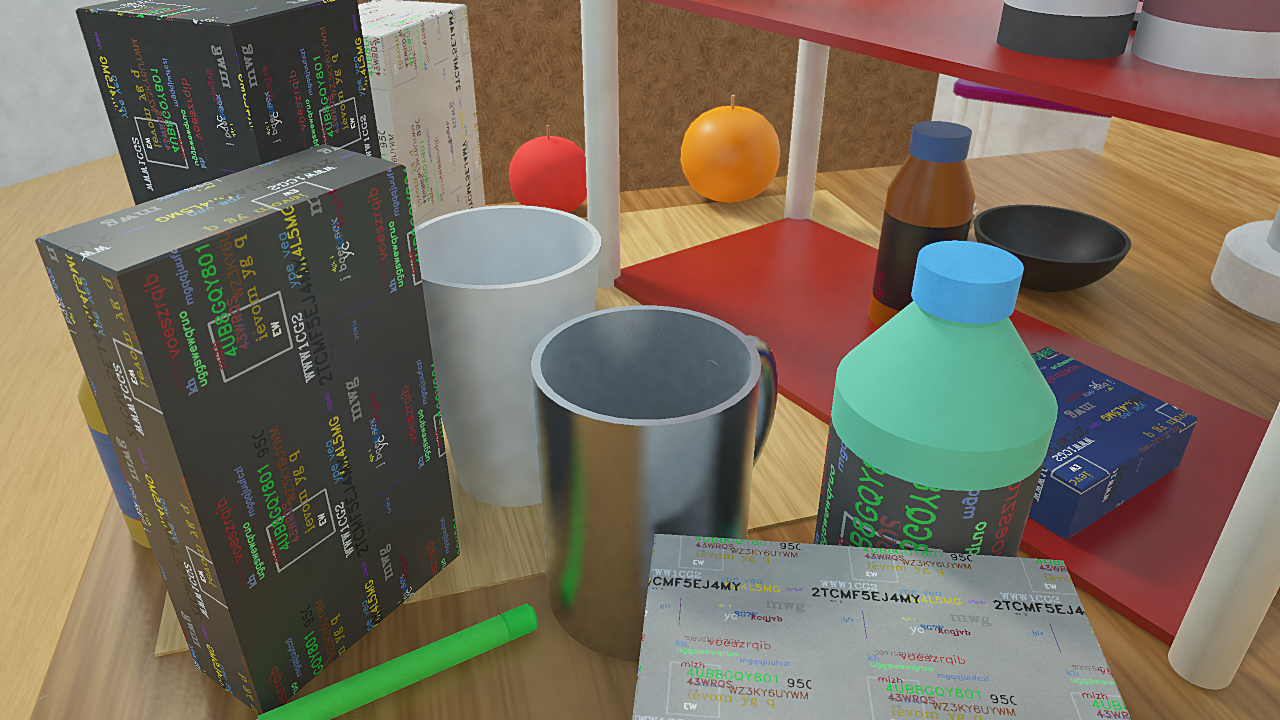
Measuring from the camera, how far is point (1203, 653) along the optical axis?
12.13 inches

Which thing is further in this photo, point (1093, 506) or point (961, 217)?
point (961, 217)

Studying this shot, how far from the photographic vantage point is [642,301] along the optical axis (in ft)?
1.82

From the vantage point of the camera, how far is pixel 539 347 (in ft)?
1.01

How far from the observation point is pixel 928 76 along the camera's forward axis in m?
1.04

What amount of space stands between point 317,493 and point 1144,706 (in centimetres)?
28.8

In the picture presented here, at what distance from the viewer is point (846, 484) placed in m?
0.29

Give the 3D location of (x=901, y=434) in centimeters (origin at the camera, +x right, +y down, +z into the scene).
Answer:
(7.8, 2.2, 26.9)

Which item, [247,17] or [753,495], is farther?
[753,495]

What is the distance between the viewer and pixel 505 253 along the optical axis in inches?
15.80

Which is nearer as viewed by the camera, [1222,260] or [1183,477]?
[1183,477]

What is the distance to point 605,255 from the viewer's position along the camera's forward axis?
56.5 cm

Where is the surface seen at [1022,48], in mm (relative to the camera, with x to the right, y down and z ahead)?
(144, -117, 339)

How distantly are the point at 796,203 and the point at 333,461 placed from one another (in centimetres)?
44.4

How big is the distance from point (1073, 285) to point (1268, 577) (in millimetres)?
299

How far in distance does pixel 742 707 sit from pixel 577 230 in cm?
21.5

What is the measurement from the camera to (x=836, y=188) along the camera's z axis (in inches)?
28.83
